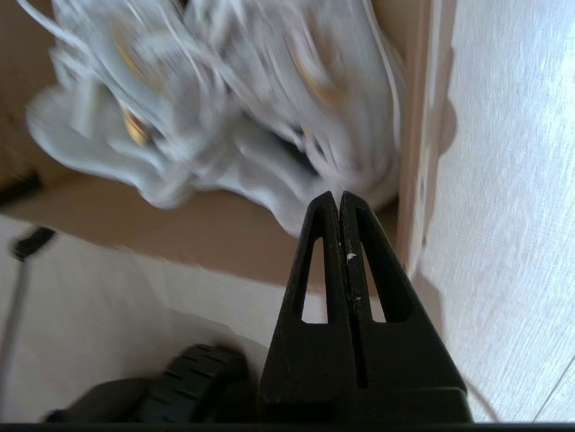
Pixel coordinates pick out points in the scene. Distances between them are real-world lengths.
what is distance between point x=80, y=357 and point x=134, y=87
64.4 centimeters.

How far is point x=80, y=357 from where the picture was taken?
68.6 centimeters.

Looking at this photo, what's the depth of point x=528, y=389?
31.2 centimeters.

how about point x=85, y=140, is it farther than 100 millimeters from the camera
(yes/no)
Yes.

